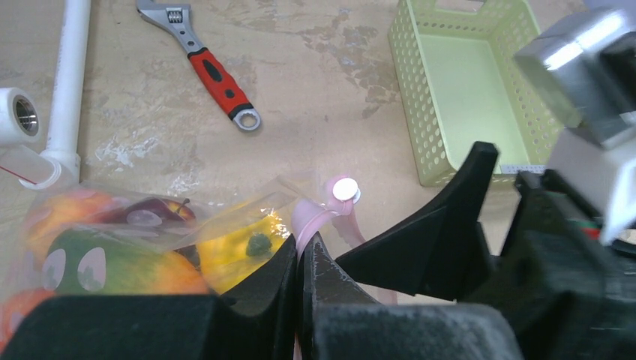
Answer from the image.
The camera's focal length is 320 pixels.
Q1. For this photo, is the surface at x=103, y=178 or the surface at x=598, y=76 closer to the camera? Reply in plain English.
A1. The surface at x=103, y=178 and the surface at x=598, y=76 differ in depth, and the closer of them is the surface at x=598, y=76.

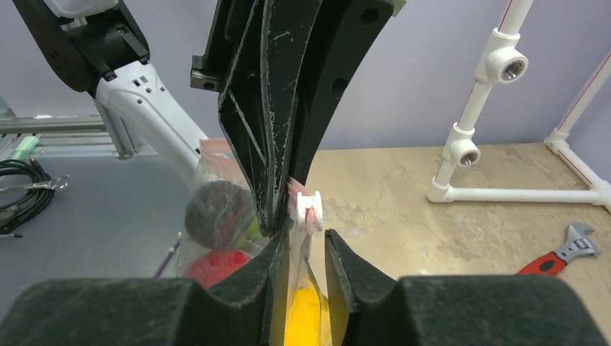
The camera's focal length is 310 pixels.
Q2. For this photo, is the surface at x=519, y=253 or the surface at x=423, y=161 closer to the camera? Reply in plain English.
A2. The surface at x=519, y=253 and the surface at x=423, y=161 differ in depth, and the closer of them is the surface at x=519, y=253.

